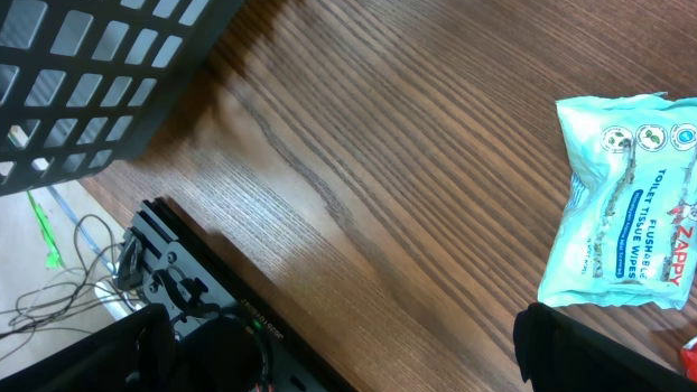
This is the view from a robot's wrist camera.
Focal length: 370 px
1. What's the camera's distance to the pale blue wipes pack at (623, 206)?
7.4 inches.
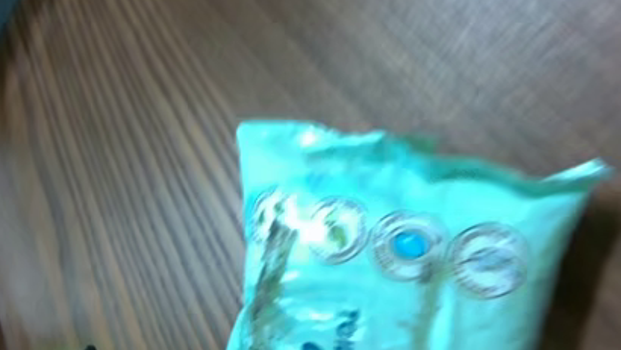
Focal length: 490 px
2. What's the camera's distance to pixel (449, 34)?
5.3 inches.
